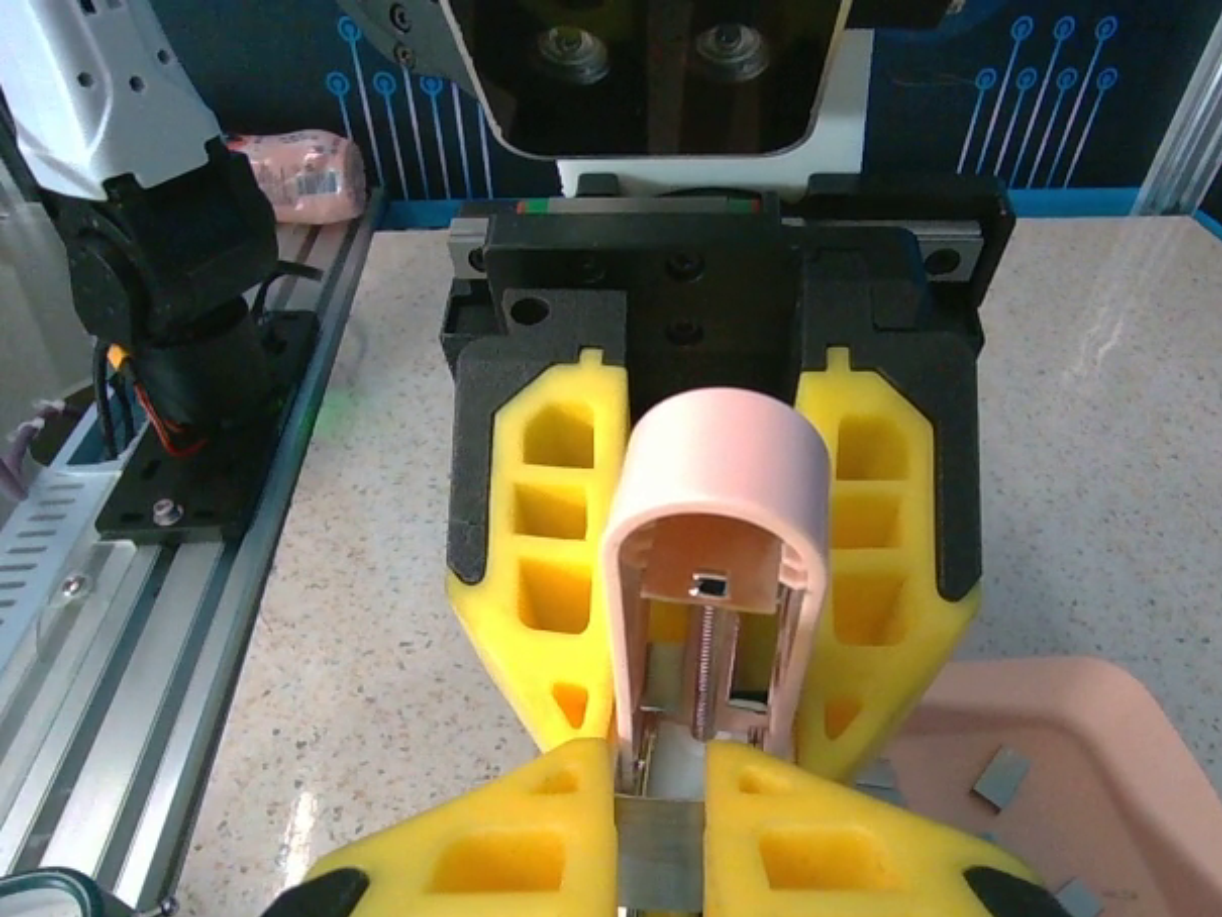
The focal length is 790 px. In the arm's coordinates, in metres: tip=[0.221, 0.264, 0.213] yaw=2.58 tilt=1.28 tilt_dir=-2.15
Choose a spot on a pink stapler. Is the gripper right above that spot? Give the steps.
Pink stapler: pixel (718, 485)
Going straight down, the gripper lands at: (660, 793)
Offset right in the image ~ 0.003 m
Offset up in the image ~ 0.008 m
Image right, in the arm's axes = (cos(yaw), sin(yaw)) = (cos(2.58), sin(2.58)) = (-0.846, 0.533)
Image up, in the arm's axes = (-sin(yaw), cos(yaw)) = (-0.533, -0.846)
Move = offset right * image right + offset up * image up = 0.003 * (-0.846, 0.533) + 0.008 * (-0.533, -0.846) = (-0.007, -0.005) m
Target = tip + move = (0.221, 0.264) + (-0.007, -0.005) = (0.214, 0.259) m
Length of the move = sqrt((-0.007)**2 + (-0.005)**2) = 0.009 m
Lined up (within 0.02 m)? 0.009 < 0.02, so yes
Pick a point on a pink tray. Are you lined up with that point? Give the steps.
Pink tray: pixel (1132, 768)
Going straight down, the gripper lands at: (660, 793)
Offset right in the image ~ 0.190 m
Offset up in the image ~ 0.101 m
Image right, in the arm's axes = (cos(yaw), sin(yaw)) = (cos(2.58), sin(2.58)) = (-0.846, 0.533)
Image up, in the arm's axes = (-sin(yaw), cos(yaw)) = (-0.533, -0.846)
Move = offset right * image right + offset up * image up = 0.190 * (-0.846, 0.533) + 0.101 * (-0.533, -0.846) = (-0.215, 0.016) m
Target = tip + move = (0.221, 0.264) + (-0.215, 0.016) = (0.006, 0.280) m
Length of the move = sqrt((-0.215)**2 + 0.016**2) = 0.216 m
Lined up (within 0.02 m)? 0.216 >= 0.02, so no
